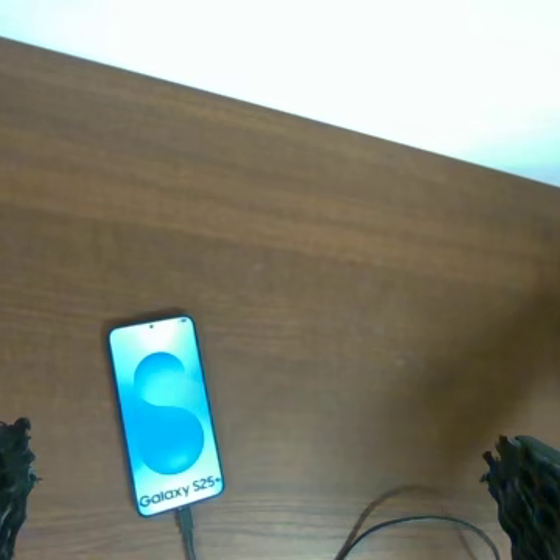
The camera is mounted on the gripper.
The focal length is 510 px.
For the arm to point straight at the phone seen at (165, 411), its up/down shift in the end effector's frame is 8.5 in down.
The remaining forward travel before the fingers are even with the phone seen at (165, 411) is 10.5 in.
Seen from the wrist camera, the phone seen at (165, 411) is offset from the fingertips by 3.6 in to the left.
